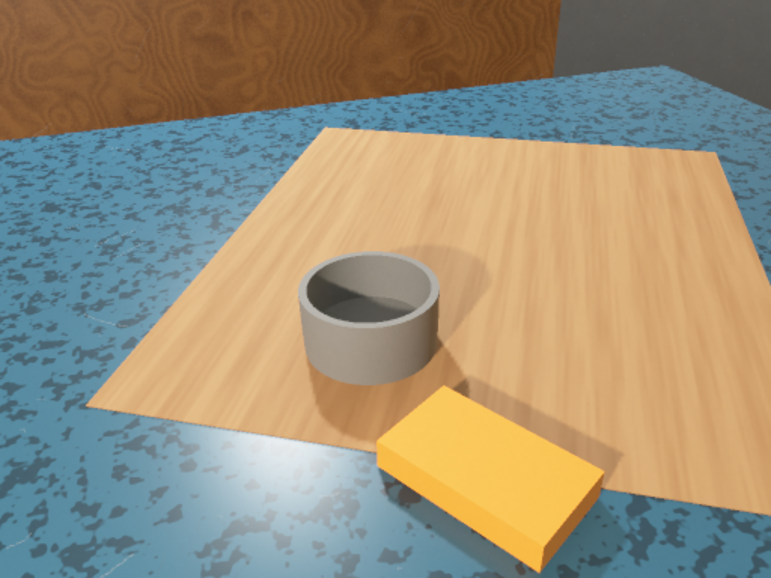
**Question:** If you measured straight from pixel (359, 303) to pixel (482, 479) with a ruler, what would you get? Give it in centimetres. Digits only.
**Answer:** 11

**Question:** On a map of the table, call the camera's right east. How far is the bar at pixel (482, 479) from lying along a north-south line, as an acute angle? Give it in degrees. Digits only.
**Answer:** 48

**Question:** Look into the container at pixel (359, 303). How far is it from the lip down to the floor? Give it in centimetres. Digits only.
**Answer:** 2

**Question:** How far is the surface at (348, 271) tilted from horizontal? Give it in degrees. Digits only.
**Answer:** 90

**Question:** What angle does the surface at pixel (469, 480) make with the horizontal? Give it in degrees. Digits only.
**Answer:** 0

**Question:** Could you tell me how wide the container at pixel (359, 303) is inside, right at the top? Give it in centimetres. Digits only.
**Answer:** 5

